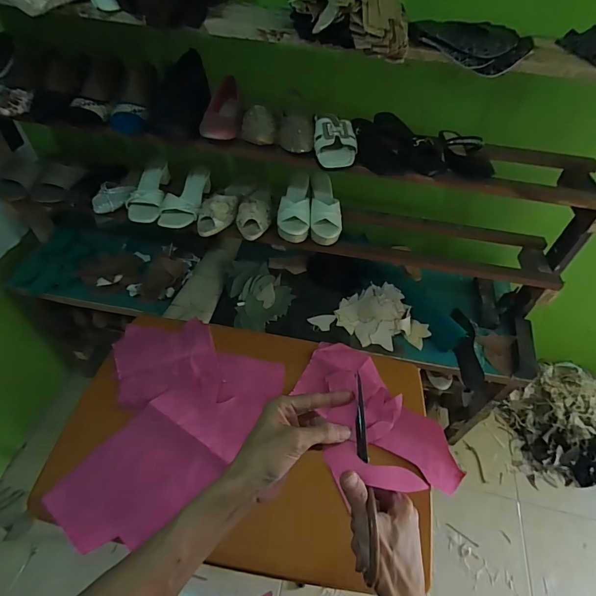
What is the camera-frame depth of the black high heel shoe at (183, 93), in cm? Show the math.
Edge pixels: (196, 50), (168, 137)
Actual span across the line of sight ≈ 20.2 cm
Apparent span = sqrt((196 - 168)^2 + (137 - 50)^2) = 91 px
Focal length ≈ 380 px
Distance = focal length * actual span / apparent span = 380 * 20.2 / 91 = 84.4 cm
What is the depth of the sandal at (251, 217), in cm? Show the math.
Edge pixels: (254, 190), (254, 240)
Actual span across the line of sight ≈ 13.6 cm
Apparent span = 240 - 190 = 50 px
Distance = focal length * actual span / apparent span = 380 * 13.6 / 50 = 103.4 cm
